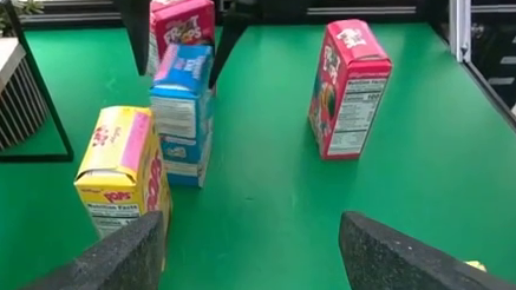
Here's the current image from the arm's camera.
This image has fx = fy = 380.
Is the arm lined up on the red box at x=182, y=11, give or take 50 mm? No.
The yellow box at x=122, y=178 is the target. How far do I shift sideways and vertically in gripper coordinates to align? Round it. Left by 7 cm, down by 4 cm.
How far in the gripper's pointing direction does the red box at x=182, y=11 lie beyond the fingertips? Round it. Approx. 32 cm.
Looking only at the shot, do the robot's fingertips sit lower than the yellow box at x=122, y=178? Yes.
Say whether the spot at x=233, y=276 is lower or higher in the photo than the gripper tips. Lower.
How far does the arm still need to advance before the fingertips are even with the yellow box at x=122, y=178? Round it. Approx. 12 cm.
